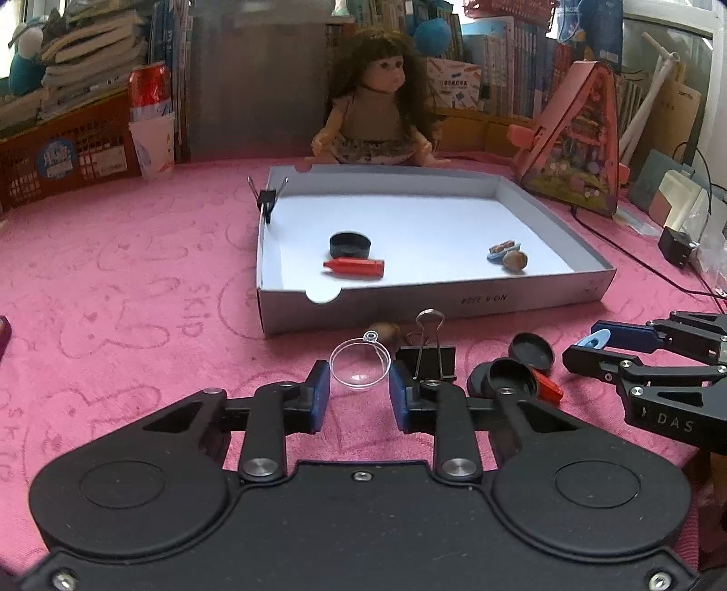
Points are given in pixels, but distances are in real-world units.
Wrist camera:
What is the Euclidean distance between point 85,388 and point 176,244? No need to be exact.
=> 17 centimeters
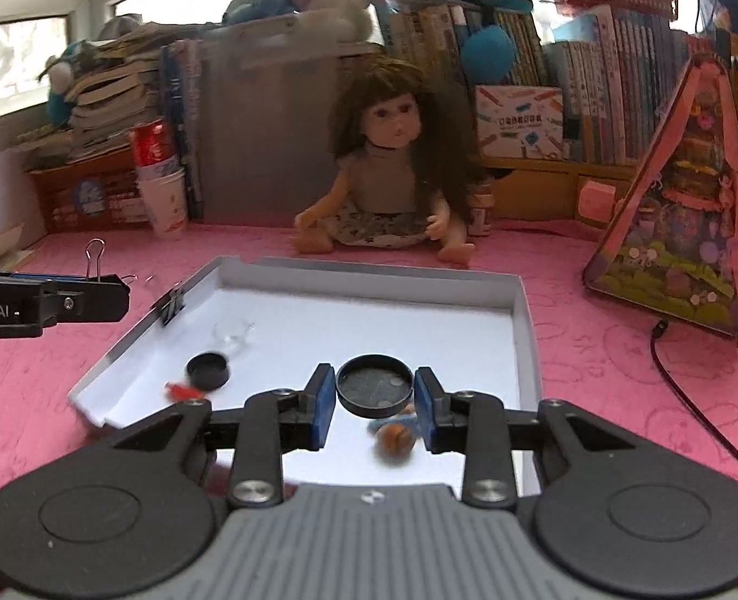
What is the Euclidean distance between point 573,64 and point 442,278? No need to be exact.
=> 36 centimeters
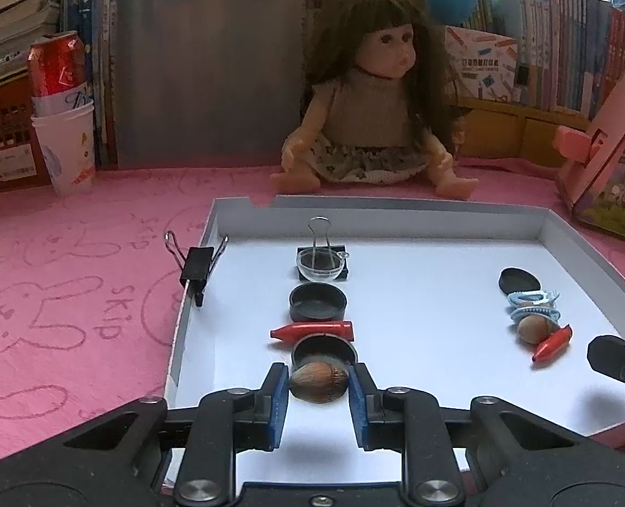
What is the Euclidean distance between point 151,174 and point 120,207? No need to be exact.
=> 9 centimeters
